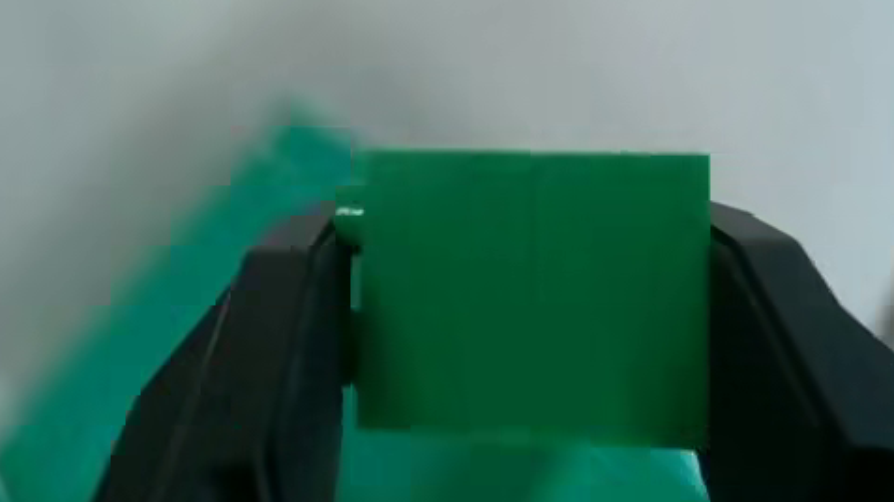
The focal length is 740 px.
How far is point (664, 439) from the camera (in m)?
0.081
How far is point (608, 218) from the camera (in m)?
0.082
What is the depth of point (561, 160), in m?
0.084
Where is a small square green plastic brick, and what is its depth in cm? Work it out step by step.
Position in the image: (531, 291)
Edge pixels: (361, 296), (707, 301)
Span in pixels = √((707 - 361)² + (301 - 296)²) = 346 px
True span ≈ 3.8 cm
Distance = focal length · true span / span in pixels = 740 · 3.8 / 346 = 8.1 cm
